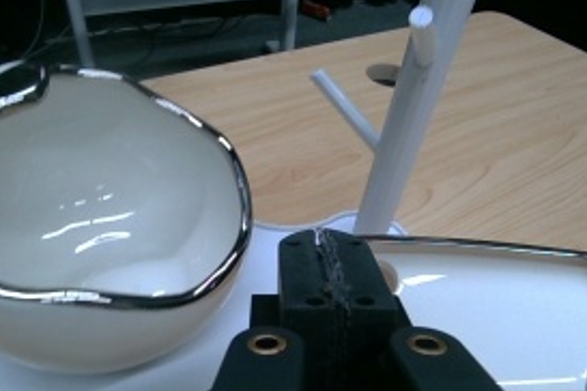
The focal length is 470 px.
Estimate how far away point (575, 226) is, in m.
0.33
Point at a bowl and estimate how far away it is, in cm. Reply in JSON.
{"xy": [78, 194], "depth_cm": 23.9}
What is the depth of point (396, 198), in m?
0.22
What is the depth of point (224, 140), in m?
0.22
